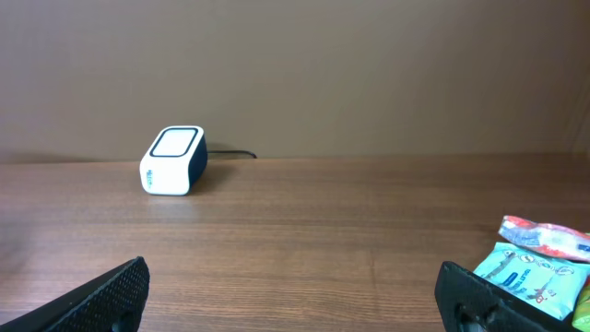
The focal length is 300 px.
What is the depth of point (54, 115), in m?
0.632
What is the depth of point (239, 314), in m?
0.300
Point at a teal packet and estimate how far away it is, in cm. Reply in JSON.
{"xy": [521, 278], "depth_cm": 29.4}
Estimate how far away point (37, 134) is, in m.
0.653
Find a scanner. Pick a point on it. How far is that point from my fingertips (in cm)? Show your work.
Where the fingertips would meet: pixel (291, 274), depth ~ 9.5 cm
Scanner: pixel (173, 160), depth ~ 50.2 cm
Forward = object depth - fingertip depth = 50.2 - 9.5 = 40.7 cm
Right of the fingertips ~ -19.9 cm
Down from the fingertips ~ -4.2 cm
Straight-line distance = sqrt(forward**2 + right**2 + down**2) = sqrt(40.7**2 + (-19.9)**2 + (-4.2)**2) = 45.5 cm
